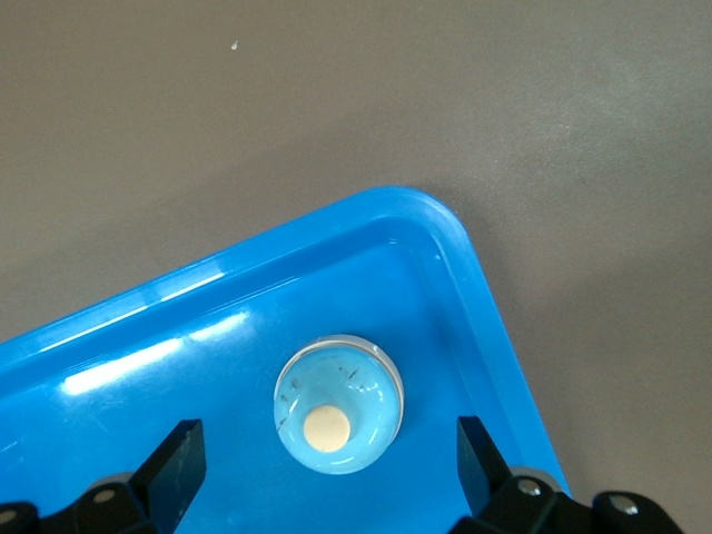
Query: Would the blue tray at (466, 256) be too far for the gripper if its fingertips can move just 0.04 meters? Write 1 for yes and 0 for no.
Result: 1
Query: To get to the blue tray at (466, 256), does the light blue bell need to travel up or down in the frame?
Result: up
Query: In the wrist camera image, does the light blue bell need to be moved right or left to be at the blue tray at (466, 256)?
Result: right
